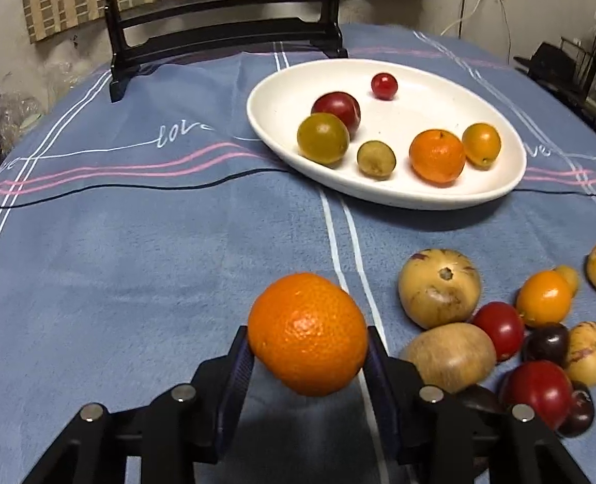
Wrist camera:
**Question:** The smaller orange fruit near (480, 144) is less than 10 cm from camera, true?
**Answer:** nope

**Question:** Of the greenish plum near (322, 138) and the red tomato-like fruit near (499, 329), which one is farther from the camera?
**Answer:** the greenish plum

**Question:** Not the pixel distance, the real one: how far is the dark red plum near (336, 109) from the small red cherry-like fruit near (384, 86)?
**Answer:** 11.4 cm

**Question:** Can you estimate how far the stem scar near (445, 274) is from the large orange near (307, 333)?
**Answer:** 9.0 cm

**Question:** How far into the scene is the dark red plum near (336, 109), counting from the camera?
**Answer:** 23.5 cm

**Question:** From the greenish plum near (322, 138), how far is the brown oval fruit near (449, 357)?
**Answer:** 16.4 cm

